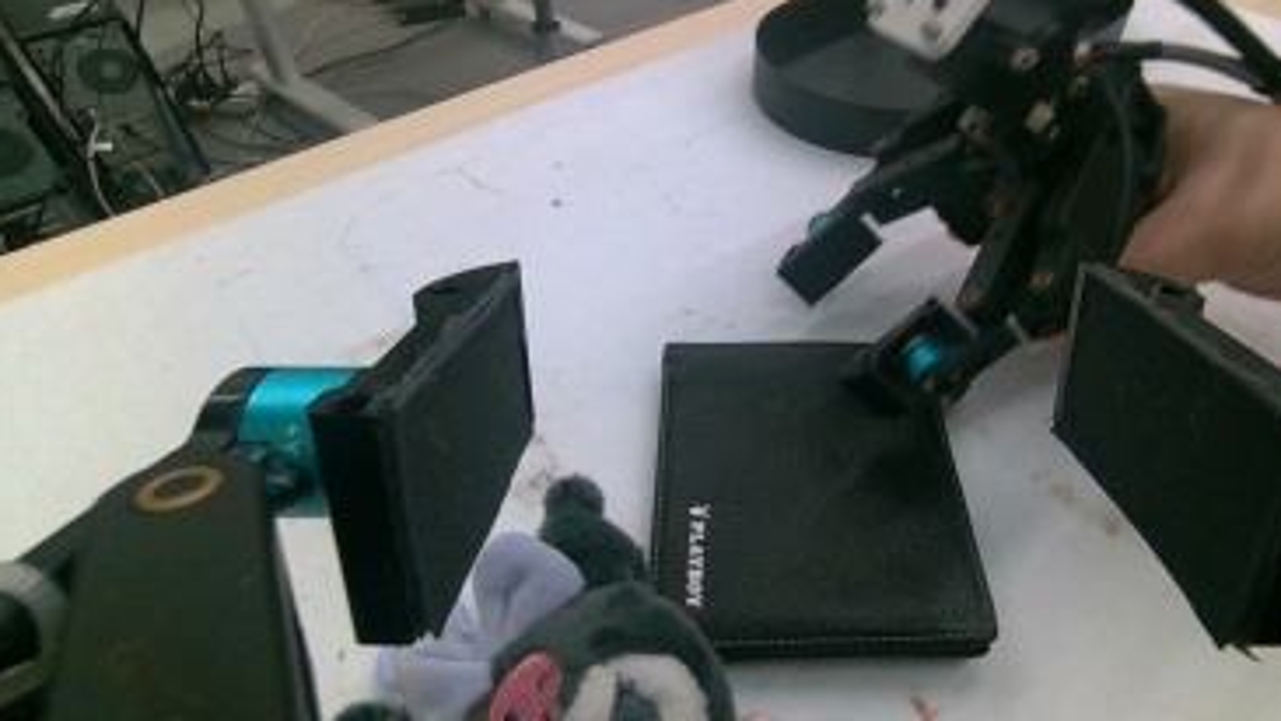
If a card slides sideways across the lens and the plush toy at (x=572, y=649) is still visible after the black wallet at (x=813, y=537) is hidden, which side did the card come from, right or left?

right

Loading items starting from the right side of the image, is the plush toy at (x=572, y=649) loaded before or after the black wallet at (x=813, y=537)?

after

